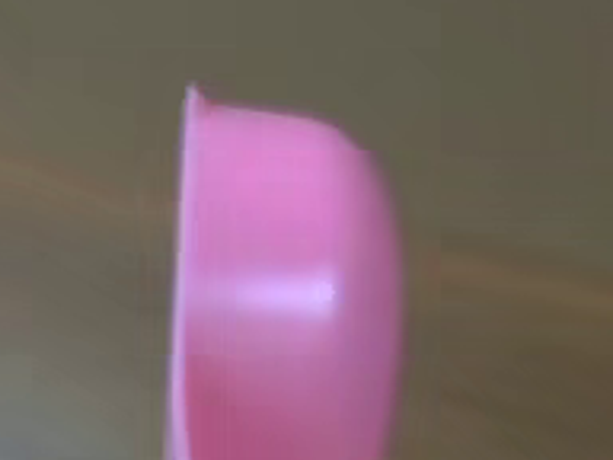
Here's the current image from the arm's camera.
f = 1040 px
In the real scene, pixel (90, 129) and pixel (605, 122) are separated by 0.29 m, point to point.
Pixel (528, 97) appears at a camera distance of 0.46 m.
In this photo, of pixel (90, 129) and pixel (605, 122), the one closer to the camera is pixel (605, 122).
Pixel (451, 39) lies at roughly 0.46 m from the camera.
Between pixel (480, 228) and pixel (180, 103), the distance is 0.17 m.
The picture puts pixel (432, 241) at a depth of 0.54 m.
Between pixel (451, 39) and pixel (432, 241), the distance is 0.12 m.
The z-distance from the camera to pixel (180, 103) is 0.55 m.
